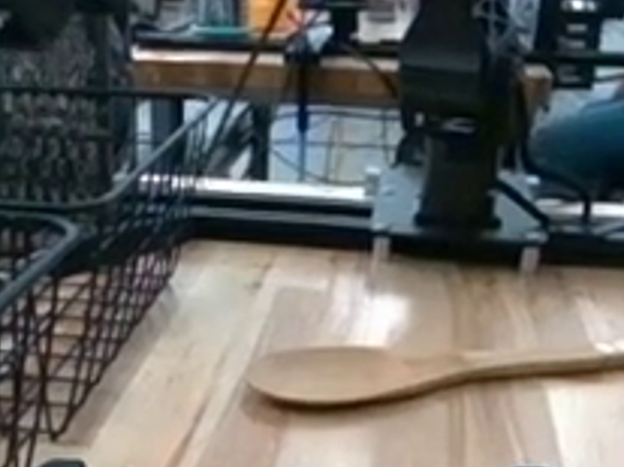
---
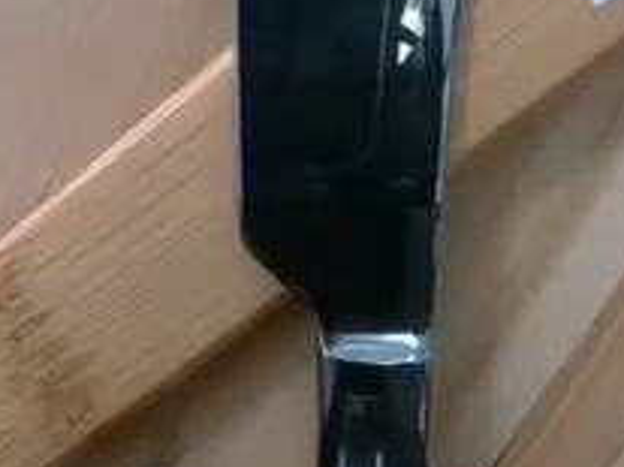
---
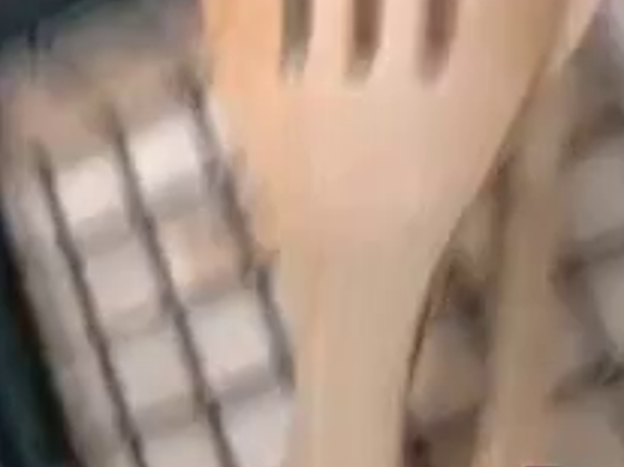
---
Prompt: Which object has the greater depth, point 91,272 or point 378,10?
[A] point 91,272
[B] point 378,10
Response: [A]

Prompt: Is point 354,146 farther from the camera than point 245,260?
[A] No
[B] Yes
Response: [A]

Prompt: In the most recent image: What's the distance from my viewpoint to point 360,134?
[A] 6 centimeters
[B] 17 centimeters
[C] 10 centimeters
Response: [B]

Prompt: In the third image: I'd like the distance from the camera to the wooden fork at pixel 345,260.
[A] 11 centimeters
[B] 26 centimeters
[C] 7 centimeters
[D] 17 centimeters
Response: [D]

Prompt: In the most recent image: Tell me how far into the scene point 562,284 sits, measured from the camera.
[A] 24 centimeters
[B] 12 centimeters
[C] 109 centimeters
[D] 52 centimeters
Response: [A]

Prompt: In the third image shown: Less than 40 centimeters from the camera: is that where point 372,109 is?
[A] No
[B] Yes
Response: [B]

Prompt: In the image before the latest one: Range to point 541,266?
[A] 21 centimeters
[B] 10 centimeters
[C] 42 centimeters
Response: [B]

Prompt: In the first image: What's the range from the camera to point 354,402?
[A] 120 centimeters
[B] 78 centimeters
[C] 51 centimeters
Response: [C]

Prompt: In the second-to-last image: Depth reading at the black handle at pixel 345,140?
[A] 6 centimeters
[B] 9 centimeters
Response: [B]

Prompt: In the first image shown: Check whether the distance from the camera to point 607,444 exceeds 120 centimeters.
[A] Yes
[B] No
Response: [B]

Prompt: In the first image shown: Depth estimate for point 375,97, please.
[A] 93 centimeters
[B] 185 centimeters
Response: [B]

